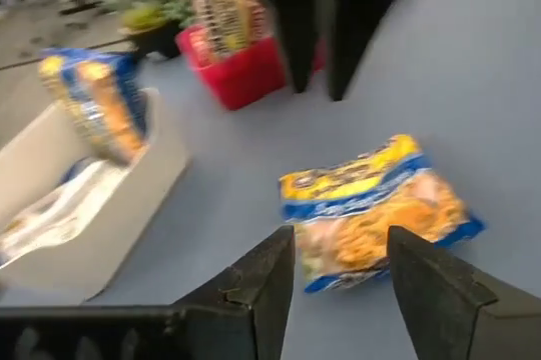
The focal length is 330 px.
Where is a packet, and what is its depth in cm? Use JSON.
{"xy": [87, 76], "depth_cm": 27.9}
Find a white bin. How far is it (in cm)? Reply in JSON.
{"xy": [70, 269], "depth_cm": 24.8}
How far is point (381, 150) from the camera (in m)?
0.26
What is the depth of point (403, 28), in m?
0.42
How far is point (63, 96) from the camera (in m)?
0.31
